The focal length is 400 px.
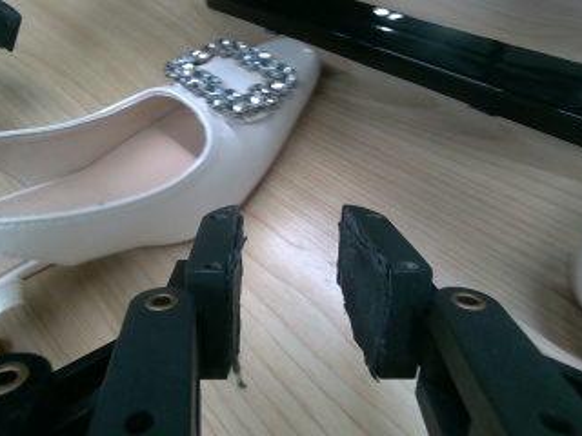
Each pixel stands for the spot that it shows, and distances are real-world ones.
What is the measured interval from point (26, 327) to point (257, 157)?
0.438ft

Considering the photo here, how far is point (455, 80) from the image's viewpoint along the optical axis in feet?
0.61

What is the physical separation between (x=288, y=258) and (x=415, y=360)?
0.09 m

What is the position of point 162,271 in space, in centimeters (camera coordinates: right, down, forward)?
(-5.8, 2.4, 17.5)

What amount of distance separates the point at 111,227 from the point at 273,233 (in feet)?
0.22

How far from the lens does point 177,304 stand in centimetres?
6.9

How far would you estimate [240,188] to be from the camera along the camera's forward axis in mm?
165

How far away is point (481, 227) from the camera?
159 millimetres

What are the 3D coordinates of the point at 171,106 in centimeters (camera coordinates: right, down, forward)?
(-5.5, -5.2, 17.9)

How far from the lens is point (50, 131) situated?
6.28 inches

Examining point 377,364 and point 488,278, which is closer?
point 377,364

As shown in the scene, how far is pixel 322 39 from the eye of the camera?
21.9 cm

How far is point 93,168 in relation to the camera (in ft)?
0.62

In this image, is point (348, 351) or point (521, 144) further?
point (521, 144)

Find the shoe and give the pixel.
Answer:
(102, 198)

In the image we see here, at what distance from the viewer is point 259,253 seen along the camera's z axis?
0.17 meters

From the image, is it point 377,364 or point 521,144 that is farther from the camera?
point 521,144

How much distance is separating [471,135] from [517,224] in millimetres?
45
